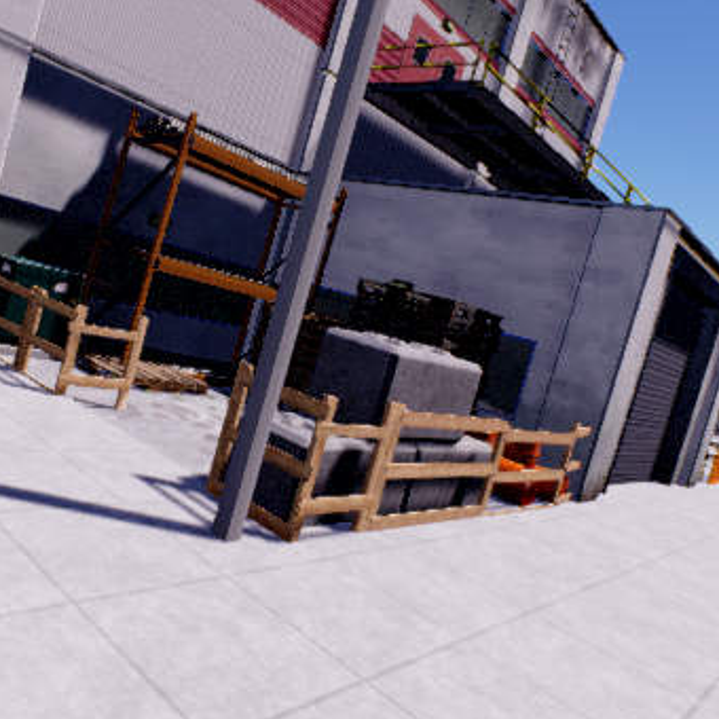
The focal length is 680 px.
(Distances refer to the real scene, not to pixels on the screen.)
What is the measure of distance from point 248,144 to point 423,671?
1271cm

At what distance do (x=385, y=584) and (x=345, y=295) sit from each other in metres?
10.1

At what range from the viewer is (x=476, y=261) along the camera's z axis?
1353 centimetres

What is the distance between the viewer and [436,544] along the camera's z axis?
7.25m

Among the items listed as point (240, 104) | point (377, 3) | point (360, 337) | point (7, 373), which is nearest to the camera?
point (377, 3)

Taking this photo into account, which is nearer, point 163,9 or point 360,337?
point 360,337

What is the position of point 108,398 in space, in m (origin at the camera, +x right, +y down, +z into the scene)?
(-3.72, 0.58, 9.58)

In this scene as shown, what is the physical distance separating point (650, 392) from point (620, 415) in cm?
356

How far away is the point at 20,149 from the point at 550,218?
9.51 m

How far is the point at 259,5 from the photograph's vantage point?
1403 centimetres

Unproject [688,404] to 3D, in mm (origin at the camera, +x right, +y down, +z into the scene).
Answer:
(7609, 1013, 17746)

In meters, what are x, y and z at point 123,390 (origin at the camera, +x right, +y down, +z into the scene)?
(-3.31, 0.43, 9.07)

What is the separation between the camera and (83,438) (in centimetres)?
686

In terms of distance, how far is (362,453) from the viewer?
22.6 ft

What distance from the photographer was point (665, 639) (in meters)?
6.68

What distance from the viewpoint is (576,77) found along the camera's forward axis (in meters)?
26.9

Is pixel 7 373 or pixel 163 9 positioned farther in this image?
pixel 163 9

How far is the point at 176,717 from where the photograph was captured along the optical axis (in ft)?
10.5

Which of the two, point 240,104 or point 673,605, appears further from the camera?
point 240,104

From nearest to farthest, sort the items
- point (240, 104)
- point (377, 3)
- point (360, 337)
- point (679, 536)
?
point (377, 3), point (360, 337), point (679, 536), point (240, 104)

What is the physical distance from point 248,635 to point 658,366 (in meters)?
13.5

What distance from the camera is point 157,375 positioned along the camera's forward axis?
37.3ft

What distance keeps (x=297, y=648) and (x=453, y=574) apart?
2.59m
